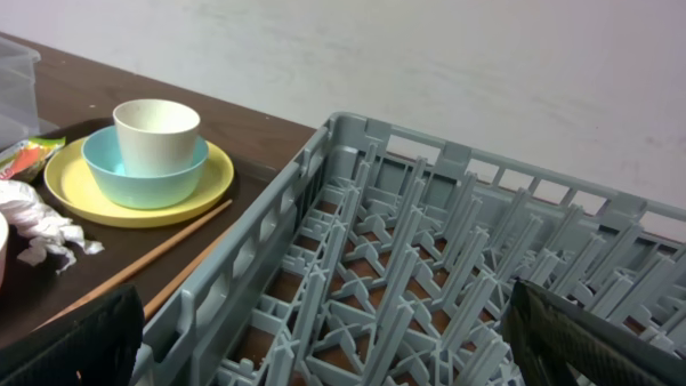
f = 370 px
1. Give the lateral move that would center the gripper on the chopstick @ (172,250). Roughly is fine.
13 cm to the left
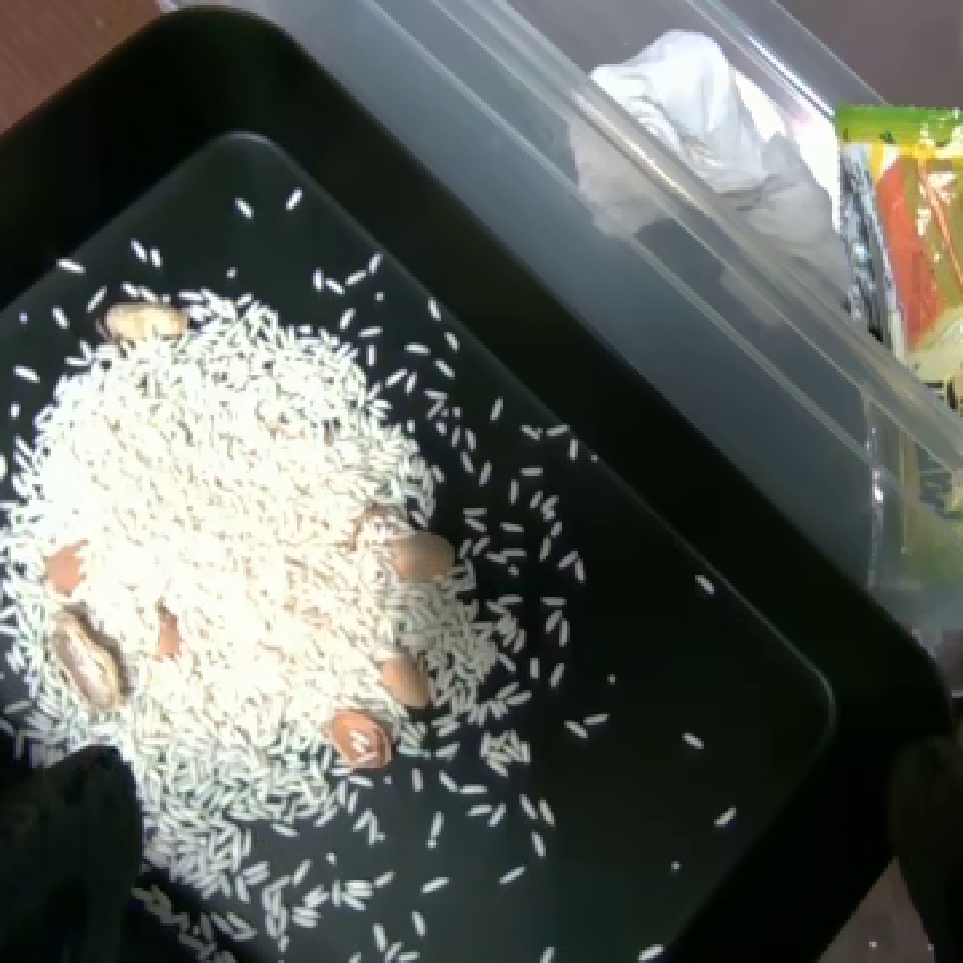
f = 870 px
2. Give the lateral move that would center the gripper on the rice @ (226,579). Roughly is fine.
7 cm to the left
